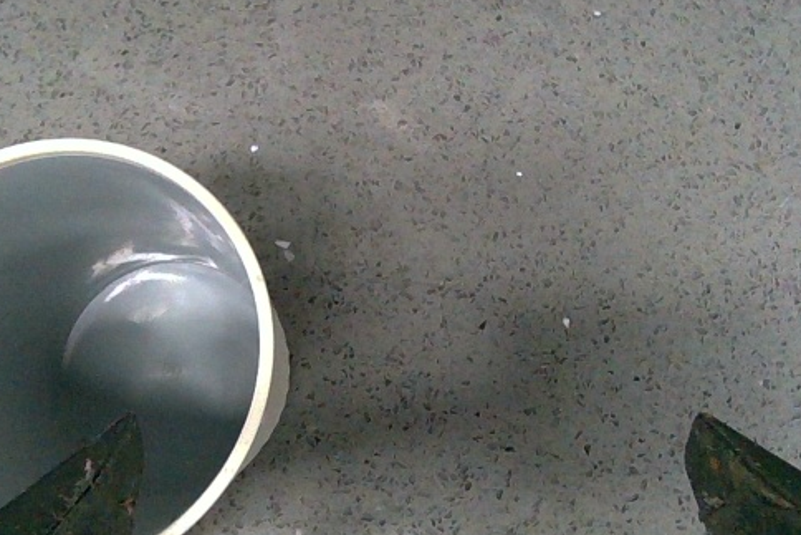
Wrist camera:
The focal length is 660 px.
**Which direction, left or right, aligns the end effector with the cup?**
left

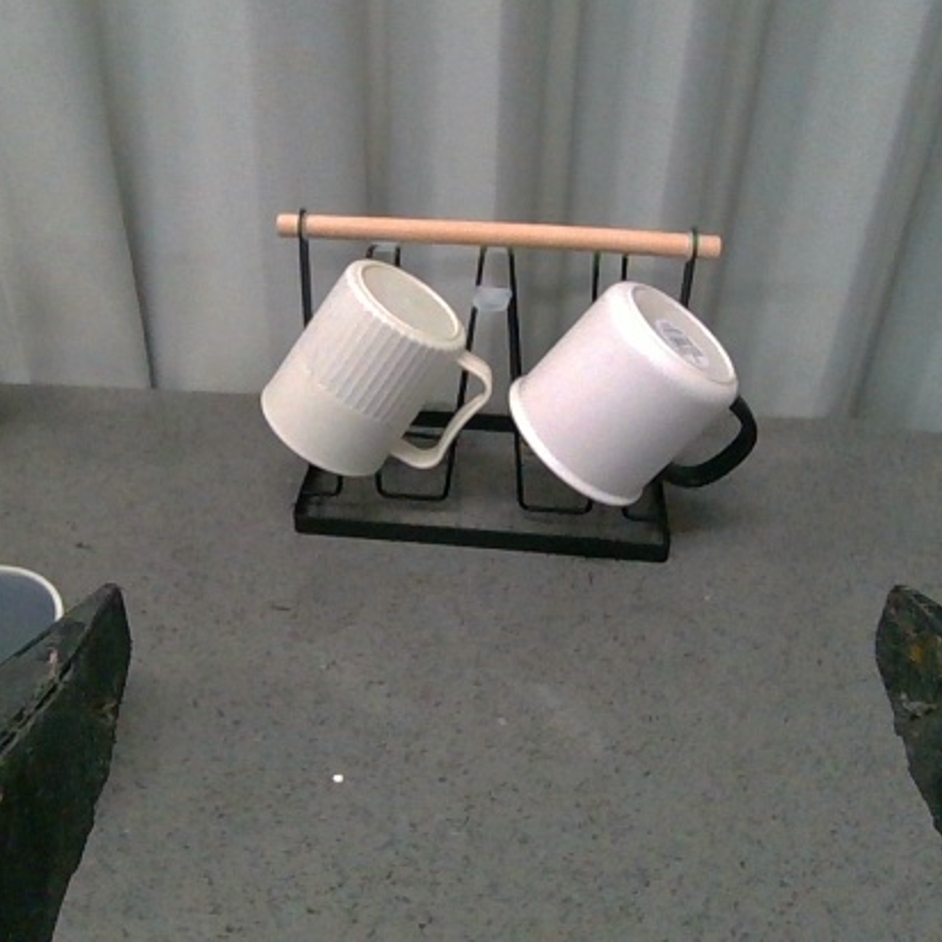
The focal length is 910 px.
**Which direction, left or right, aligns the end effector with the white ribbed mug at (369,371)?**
left

